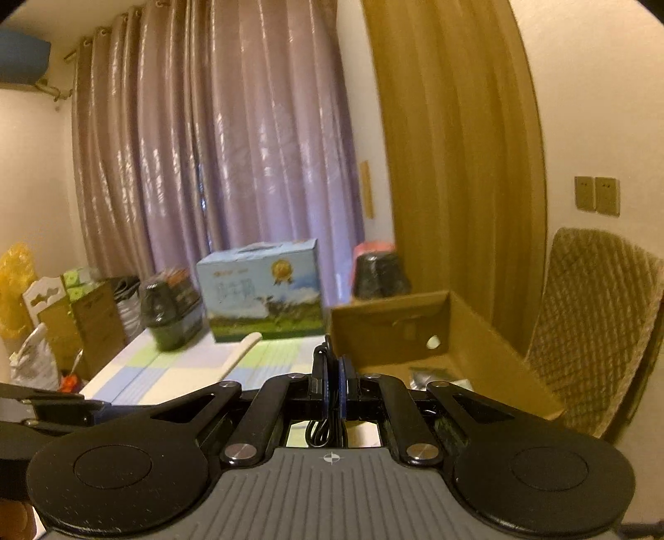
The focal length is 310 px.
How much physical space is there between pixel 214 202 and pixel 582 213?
1.587 meters

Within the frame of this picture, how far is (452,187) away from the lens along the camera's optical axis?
751mm

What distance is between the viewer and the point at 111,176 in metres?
1.473

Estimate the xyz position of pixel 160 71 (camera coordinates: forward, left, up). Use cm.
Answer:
(129.3, 100.4, 126.9)

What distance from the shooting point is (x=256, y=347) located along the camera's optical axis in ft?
2.231

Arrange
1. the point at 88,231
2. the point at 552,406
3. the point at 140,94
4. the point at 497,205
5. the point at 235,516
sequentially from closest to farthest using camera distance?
1. the point at 235,516
2. the point at 552,406
3. the point at 497,205
4. the point at 140,94
5. the point at 88,231

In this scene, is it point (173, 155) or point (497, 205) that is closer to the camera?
point (497, 205)

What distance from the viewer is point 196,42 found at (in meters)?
1.216

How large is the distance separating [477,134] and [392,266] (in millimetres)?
472

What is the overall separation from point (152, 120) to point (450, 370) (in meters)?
1.859

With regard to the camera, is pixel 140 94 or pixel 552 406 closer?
pixel 552 406

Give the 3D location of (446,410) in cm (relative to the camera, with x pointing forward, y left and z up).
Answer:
(7.2, -3.0, -3.1)

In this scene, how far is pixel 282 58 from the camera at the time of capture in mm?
1312

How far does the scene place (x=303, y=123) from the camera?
140.7 cm

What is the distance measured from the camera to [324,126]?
139.7 centimetres

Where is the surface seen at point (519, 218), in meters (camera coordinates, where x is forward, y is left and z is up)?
(0.775, -0.552, 0.202)

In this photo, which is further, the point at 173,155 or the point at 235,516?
the point at 173,155

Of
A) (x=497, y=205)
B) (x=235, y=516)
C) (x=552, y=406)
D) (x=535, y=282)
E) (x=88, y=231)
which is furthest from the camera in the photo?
(x=88, y=231)

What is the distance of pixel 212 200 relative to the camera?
4.938 feet

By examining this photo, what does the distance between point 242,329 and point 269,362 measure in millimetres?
129

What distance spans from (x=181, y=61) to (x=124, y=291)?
135.5 centimetres

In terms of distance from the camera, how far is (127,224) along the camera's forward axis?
153.4 centimetres

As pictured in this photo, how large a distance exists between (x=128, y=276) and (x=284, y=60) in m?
1.505
